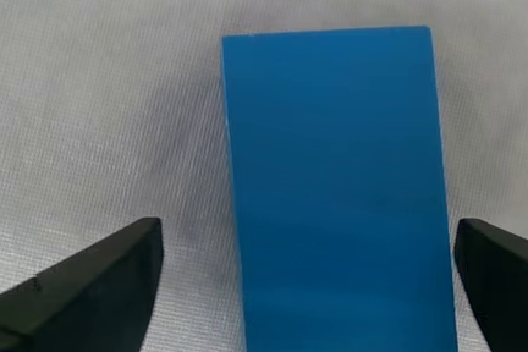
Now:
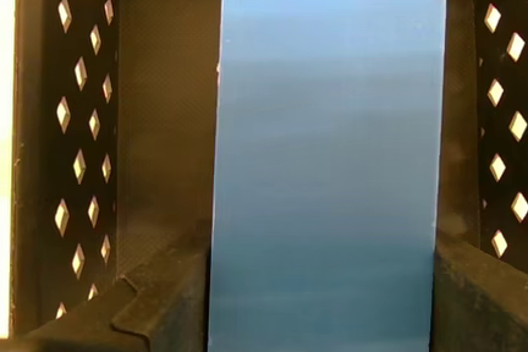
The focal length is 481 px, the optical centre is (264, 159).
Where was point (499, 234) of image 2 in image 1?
out of view
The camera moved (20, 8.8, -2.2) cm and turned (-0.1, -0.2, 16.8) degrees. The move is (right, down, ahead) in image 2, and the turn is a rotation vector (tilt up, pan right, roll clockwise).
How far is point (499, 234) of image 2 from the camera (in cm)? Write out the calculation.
Same point in image 1: out of view, so can't triangulate
Depth by eye ≈ 15.3 cm
